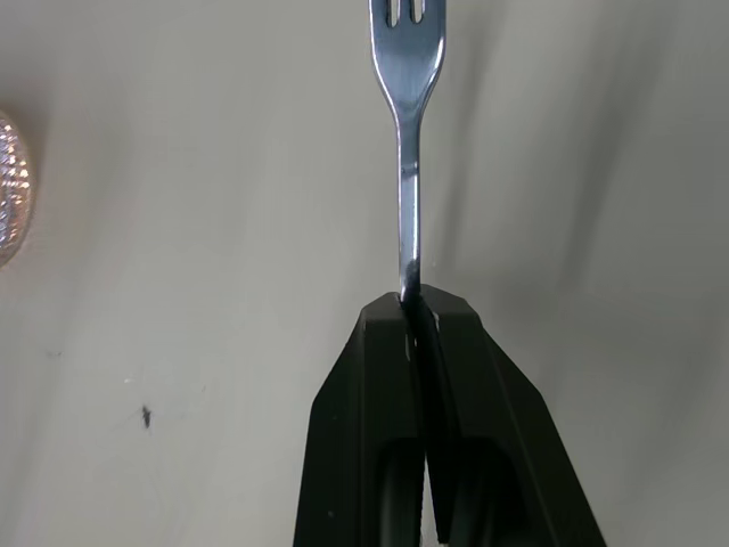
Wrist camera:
Question: What distance is pixel (x=288, y=112) from the camera at? A rough figure will do. Reply in plain English.
Answer: The z-distance from the camera to pixel (x=288, y=112) is 0.13 m.

Question: What distance is pixel (x=619, y=192) from the camera at? A rough figure will do. Reply in plain English.
Answer: The z-distance from the camera to pixel (x=619, y=192) is 0.11 m.

Question: What distance is pixel (x=123, y=446) from the camera at? A rough figure will do. Reply in plain English.
Answer: The z-distance from the camera to pixel (x=123, y=446) is 0.15 m.

Question: What distance is pixel (x=450, y=218) from the camera at? A rough figure will do. Reply in plain English.
Answer: The z-distance from the camera to pixel (x=450, y=218) is 0.12 m.

Question: What distance is pixel (x=620, y=130) from the camera at? A rough figure will do. Reply in plain English.
Answer: The z-distance from the camera to pixel (x=620, y=130) is 0.11 m.

Question: What distance is pixel (x=130, y=238) from the camera at? A rough figure will do. Reply in plain English.
Answer: The z-distance from the camera to pixel (x=130, y=238) is 0.15 m.

Question: Estimate how far from the lens pixel (x=125, y=427) is. A rough figure will do. Reply in plain English.
Answer: The range from the camera to pixel (x=125, y=427) is 0.15 m.

Question: How far do you reckon pixel (x=620, y=130) is from pixel (x=288, y=112)? A rough figure will do. Reply in plain English.
Answer: The distance from pixel (x=620, y=130) to pixel (x=288, y=112) is 0.09 m.

